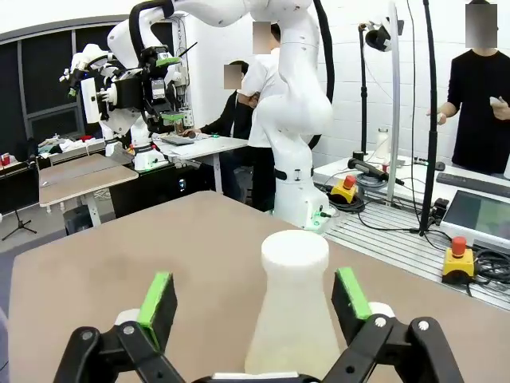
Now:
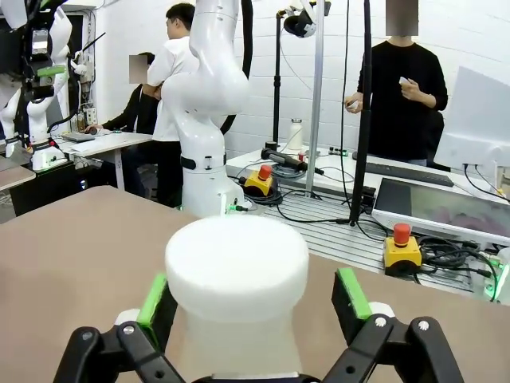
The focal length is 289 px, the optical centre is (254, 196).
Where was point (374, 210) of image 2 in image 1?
[442, 222]
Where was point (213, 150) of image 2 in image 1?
[301, 164]
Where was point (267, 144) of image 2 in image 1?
[354, 154]
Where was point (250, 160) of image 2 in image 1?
[338, 169]
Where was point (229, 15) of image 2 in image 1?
[311, 44]
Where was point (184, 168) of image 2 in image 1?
[277, 178]
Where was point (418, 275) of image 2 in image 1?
[470, 285]
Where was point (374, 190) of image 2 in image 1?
[447, 202]
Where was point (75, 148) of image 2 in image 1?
[175, 151]
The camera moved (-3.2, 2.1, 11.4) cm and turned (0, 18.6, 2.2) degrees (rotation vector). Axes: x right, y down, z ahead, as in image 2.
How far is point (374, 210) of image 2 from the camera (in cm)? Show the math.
In image 1: (442, 222)
Lens distortion: too large to triangulate
Estimated depth ≈ 73.1 cm
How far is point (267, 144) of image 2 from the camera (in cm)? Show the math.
In image 1: (354, 154)
Lens distortion: too large to triangulate
Estimated depth ≈ 124.1 cm
